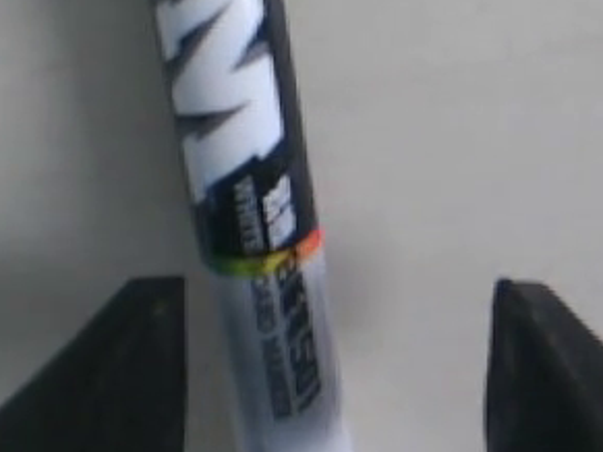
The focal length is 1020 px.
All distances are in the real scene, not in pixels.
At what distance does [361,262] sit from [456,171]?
1.8 cm

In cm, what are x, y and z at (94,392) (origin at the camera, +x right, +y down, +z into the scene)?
(-1.8, 1.4, 9.2)

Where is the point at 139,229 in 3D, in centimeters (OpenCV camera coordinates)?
(-2.1, 0.0, 13.3)

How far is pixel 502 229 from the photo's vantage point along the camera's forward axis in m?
0.133

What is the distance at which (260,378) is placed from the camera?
12.6 centimetres

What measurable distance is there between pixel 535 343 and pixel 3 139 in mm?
68

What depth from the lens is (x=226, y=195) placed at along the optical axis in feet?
0.374

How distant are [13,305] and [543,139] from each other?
0.072m

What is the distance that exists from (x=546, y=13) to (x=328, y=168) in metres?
0.033

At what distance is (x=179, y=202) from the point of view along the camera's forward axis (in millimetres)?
131

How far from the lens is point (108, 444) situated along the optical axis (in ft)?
0.292

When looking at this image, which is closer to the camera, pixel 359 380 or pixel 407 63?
pixel 407 63

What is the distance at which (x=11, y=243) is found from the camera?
0.134 m

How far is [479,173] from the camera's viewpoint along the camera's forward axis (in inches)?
5.07

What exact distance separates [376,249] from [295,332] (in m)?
0.018

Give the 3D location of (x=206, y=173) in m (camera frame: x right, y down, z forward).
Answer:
(-0.011, -0.006, 0.114)

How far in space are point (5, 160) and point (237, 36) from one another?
39 mm

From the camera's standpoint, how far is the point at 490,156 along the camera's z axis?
0.419ft

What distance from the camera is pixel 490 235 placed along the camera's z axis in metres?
0.133
